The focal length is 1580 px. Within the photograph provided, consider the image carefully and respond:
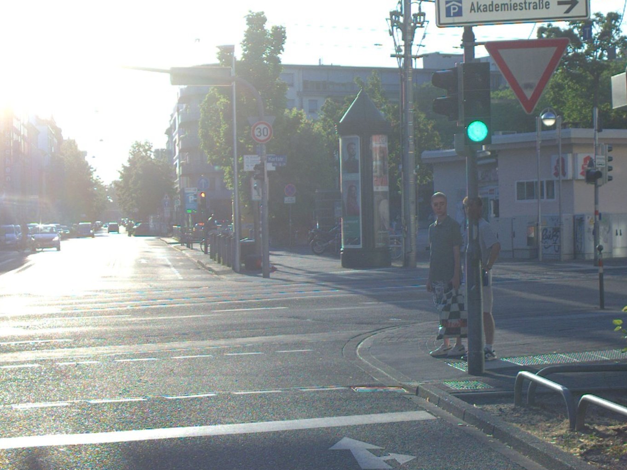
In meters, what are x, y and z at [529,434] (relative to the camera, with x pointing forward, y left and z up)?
(11.25, -1.53, -1.41)

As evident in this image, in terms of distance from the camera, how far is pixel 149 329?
22389 mm

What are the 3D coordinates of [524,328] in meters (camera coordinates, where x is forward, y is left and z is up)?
(21.12, -2.81, -1.24)

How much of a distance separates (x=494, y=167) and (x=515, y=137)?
825cm

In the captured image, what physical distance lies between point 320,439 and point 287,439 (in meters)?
0.25

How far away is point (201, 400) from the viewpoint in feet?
45.8

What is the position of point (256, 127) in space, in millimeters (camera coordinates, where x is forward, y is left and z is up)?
(53784, 1927, 3635)

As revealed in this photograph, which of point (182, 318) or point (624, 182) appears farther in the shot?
point (624, 182)

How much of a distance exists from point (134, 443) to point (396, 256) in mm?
37053

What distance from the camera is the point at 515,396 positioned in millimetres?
13606

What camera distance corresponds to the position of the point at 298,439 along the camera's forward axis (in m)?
11.5

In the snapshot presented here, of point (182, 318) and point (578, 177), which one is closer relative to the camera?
point (182, 318)

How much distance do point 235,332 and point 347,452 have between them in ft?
36.5

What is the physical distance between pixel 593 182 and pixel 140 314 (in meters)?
26.6

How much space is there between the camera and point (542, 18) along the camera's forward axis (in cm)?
1549

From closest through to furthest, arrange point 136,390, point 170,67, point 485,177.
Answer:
1. point 136,390
2. point 170,67
3. point 485,177

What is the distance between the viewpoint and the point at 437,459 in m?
10.5

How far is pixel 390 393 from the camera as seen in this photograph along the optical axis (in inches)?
587

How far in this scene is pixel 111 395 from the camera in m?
14.4

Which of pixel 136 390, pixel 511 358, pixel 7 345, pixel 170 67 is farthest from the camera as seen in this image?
pixel 170 67

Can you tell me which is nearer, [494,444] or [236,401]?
[494,444]

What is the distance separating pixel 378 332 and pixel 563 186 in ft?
98.5

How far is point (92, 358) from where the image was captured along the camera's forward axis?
17935 mm
